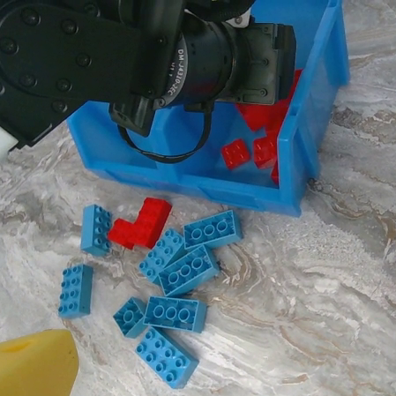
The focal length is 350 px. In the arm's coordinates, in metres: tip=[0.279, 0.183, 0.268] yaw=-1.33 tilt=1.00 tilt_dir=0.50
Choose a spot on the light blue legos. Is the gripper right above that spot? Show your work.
Light blue legos: at (179, 269)
Spot straight below the gripper: (354, 383)
Error right in the picture: about -0.172 m
Error up in the picture: about 0.124 m
Picture right, in the arm's axes = (cos(yaw), sin(yaw)) = (cos(-1.33), sin(-1.33)) = (0.238, -0.971)
Picture up, in the arm's axes = (-sin(yaw), cos(yaw)) = (0.971, 0.238)
Move = error right * picture right + error up * picture up = -0.172 * (0.238, -0.971) + 0.124 * (0.971, 0.238) = (0.079, 0.197) m
Target = tip + move = (0.279, 0.183) + (0.079, 0.197) = (0.358, 0.380) m
Length of the move = sqrt(0.079^2 + 0.197^2) = 0.212 m
Lined up (within 0.02 m)? 0.212 >= 0.02, so no
